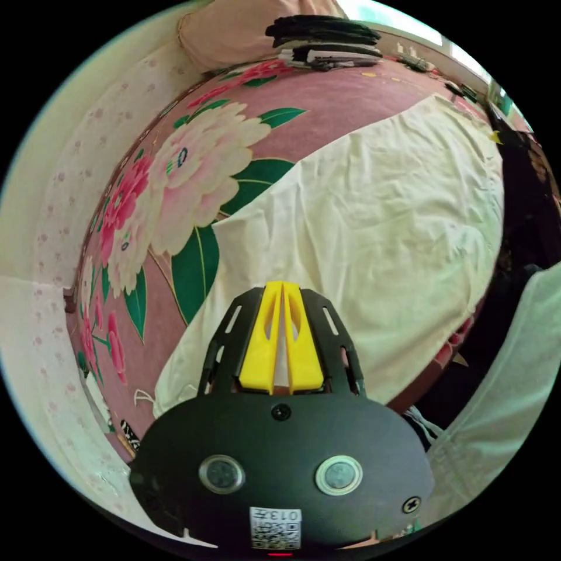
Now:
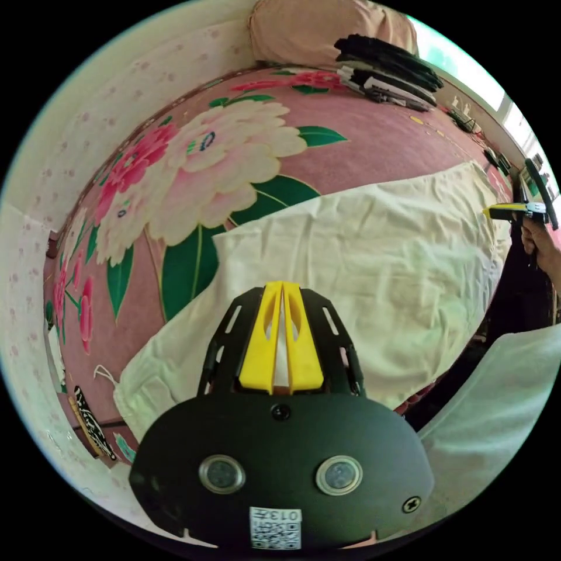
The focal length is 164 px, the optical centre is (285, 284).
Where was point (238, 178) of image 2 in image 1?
[218, 176]
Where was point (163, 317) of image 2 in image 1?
[183, 320]
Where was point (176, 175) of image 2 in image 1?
[164, 195]
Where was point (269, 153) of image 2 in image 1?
[239, 146]
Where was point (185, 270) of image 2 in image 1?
[193, 270]
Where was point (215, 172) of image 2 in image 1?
[197, 179]
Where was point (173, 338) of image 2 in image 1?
[194, 333]
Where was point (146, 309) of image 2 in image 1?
[167, 318]
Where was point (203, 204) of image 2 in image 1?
[194, 209]
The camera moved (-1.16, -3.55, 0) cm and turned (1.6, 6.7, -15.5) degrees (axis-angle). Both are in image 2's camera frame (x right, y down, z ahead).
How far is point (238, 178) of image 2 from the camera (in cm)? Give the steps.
Match in image 1: (218, 176)
Lens distortion: too large to triangulate
Estimated depth: about 23.5 cm
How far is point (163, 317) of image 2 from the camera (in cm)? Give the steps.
Match in image 1: (183, 320)
Lens distortion: too large to triangulate
Estimated depth: about 20.4 cm
